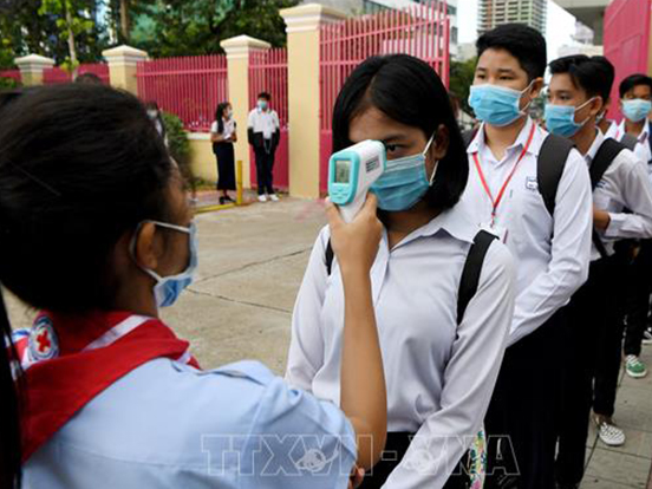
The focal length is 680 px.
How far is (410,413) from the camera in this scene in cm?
145

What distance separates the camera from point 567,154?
88.6 inches

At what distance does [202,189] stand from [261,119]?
2.11 meters

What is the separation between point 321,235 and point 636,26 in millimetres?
6203

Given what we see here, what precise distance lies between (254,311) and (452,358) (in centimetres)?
375

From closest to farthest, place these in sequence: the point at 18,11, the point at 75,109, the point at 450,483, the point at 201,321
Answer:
1. the point at 75,109
2. the point at 450,483
3. the point at 201,321
4. the point at 18,11

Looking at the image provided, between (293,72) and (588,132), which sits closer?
(588,132)

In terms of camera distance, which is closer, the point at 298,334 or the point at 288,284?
the point at 298,334

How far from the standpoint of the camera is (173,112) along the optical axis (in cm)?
1289

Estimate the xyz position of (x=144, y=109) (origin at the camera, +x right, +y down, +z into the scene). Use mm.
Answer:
(-269, -201, 1022)

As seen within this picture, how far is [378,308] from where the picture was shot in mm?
1466

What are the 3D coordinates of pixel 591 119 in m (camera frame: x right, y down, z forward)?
(1.18, -0.55, 2.95)

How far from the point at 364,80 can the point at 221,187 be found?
29.6ft

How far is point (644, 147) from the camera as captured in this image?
459 cm

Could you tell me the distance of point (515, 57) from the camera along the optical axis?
2470 millimetres

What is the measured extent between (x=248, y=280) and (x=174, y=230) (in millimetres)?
4915

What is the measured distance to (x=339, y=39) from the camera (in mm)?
9870

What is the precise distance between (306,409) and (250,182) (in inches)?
438

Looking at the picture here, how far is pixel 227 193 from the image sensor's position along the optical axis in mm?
10910

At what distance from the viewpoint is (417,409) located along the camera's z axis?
4.75 feet

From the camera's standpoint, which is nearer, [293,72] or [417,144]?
[417,144]

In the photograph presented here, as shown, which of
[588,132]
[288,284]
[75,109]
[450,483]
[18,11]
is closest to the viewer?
[75,109]

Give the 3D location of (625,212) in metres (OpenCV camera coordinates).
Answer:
(1.34, -0.15, 2.97)
